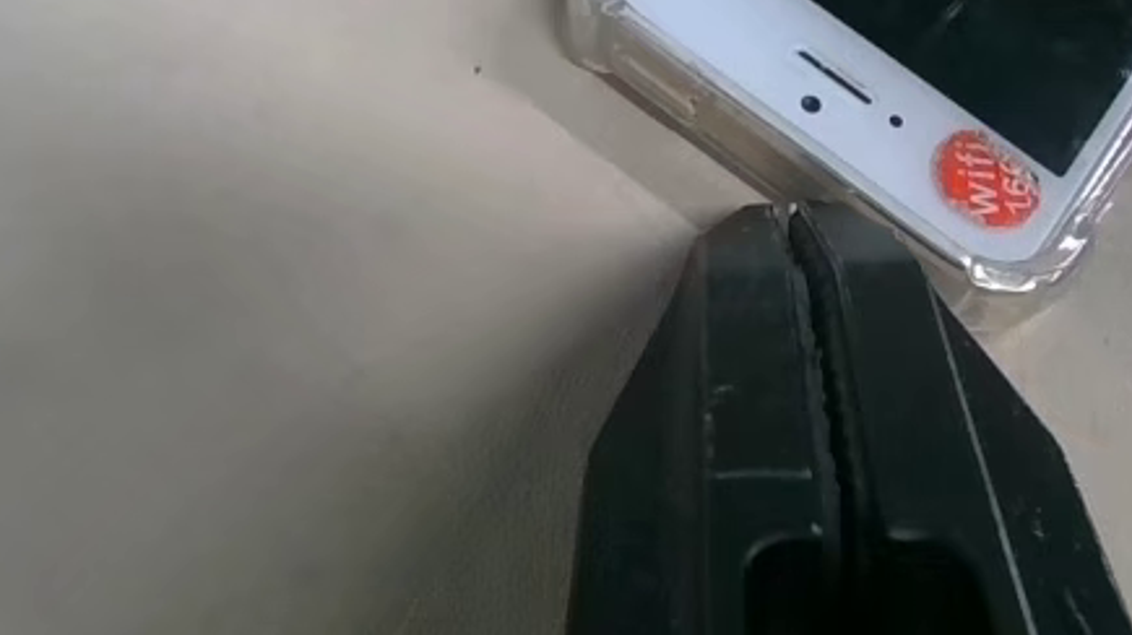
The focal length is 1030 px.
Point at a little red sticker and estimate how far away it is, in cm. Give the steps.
Position in the image: (990, 180)
Edges: (938, 150), (1031, 217)
Span in pixels = √((1031 − 938)² + (217 − 150)²) = 115 px
True span ≈ 1.2 cm
Depth = focal length × true span / span in pixels = 1030 × 1.2 / 115 = 10.7 cm
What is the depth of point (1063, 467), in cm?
6.4
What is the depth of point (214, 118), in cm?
9.9
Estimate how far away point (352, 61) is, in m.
0.105
